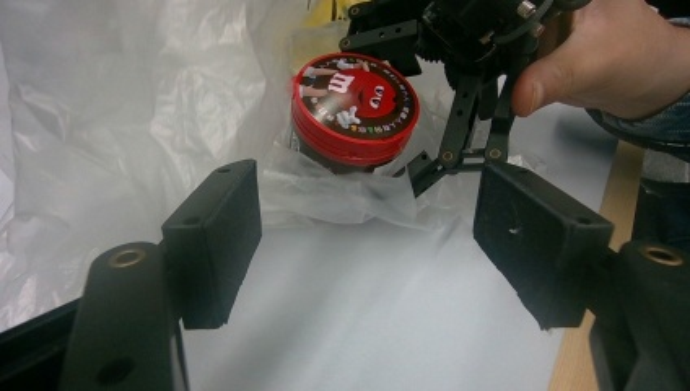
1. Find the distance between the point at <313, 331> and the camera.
7.4 inches
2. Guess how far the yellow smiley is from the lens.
Yellow smiley not visible
